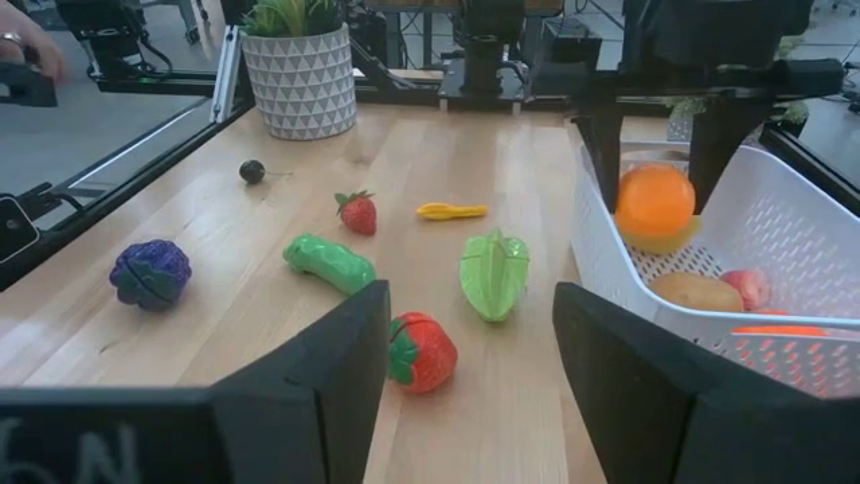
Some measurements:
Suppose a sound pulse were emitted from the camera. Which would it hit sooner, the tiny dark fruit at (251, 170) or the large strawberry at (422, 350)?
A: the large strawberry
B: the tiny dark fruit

A

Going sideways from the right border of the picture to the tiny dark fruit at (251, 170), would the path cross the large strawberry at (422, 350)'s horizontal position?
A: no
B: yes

B

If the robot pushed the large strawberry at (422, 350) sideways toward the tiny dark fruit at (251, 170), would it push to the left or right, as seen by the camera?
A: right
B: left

B

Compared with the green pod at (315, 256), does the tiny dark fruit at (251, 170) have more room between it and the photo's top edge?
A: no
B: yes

A

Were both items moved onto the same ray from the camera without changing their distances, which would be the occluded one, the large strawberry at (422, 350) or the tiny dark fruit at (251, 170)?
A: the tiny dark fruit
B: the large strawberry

A

